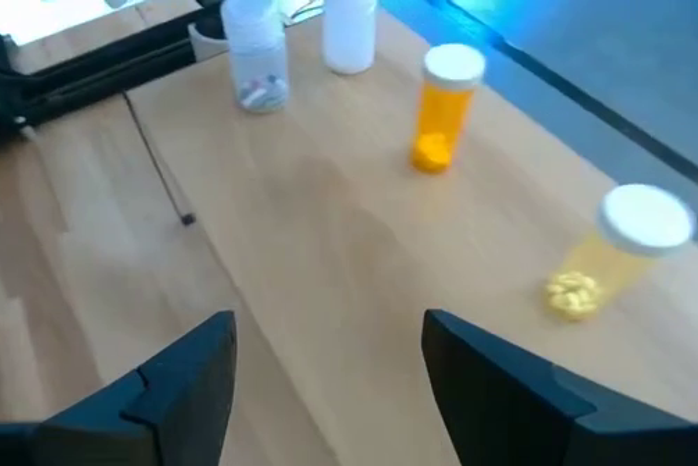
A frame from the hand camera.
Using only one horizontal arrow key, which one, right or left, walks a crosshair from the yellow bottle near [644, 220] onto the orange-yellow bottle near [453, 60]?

left

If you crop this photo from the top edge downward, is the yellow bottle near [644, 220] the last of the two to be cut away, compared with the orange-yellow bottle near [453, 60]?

yes

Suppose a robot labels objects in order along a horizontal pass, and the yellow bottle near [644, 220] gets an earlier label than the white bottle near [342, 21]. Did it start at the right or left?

right

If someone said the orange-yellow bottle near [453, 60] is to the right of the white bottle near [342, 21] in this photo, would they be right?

yes

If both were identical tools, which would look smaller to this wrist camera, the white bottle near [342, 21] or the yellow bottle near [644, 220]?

the white bottle

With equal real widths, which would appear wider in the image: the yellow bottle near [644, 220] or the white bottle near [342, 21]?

the yellow bottle

